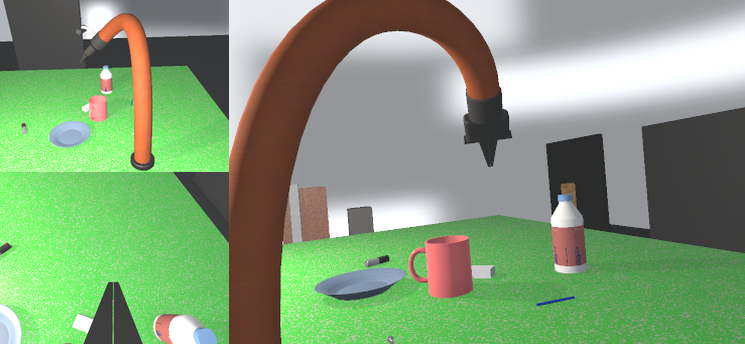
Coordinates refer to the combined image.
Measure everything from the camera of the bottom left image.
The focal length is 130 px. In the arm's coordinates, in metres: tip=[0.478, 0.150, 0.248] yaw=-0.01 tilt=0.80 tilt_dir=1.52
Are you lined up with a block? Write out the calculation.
Block: at (82, 322)
Spot straight below the gripper: (109, 301)
Offset right in the picture ≈ -0.063 m
Offset up in the picture ≈ -0.052 m
Picture right, in the arm's axes = (cos(yaw), sin(yaw)) = (cos(-0.01), sin(-0.01)) = (1.000, -0.010)
Picture up, in the arm's axes = (-sin(yaw), cos(yaw)) = (0.010, 1.000)
Move = offset right × picture right + offset up × picture up = -0.063 × (1.000, -0.010) + (-0.052) × (0.010, 1.000) = (-0.064, -0.051) m
New position = tip + move = (0.478, 0.150) + (-0.064, -0.051) = (0.414, 0.099) m
Length of the move = √((-0.064)² + (-0.051)²) = 0.082 m
Lined up (within 0.02 m)? 0.082 ≥ 0.02, so no
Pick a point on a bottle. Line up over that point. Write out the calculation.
Bottle: at (184, 333)
Spot straight below the gripper: (109, 301)
Offset right in the picture ≈ 0.133 m
Offset up in the picture ≈ -0.064 m
Picture right, in the arm's axes = (cos(yaw), sin(yaw)) = (cos(-0.01), sin(-0.01)) = (1.000, -0.010)
Picture up, in the arm's axes = (-sin(yaw), cos(yaw)) = (0.010, 1.000)
Move = offset right × picture right + offset up × picture up = 0.133 × (1.000, -0.010) + (-0.064) × (0.010, 1.000) = (0.132, -0.065) m
New position = tip + move = (0.478, 0.150) + (0.132, -0.065) = (0.610, 0.085) m
Length of the move = √(0.132² + (-0.065)²) = 0.147 m
Lined up already (within 0.02 m)? 0.147 ≥ 0.02, so no
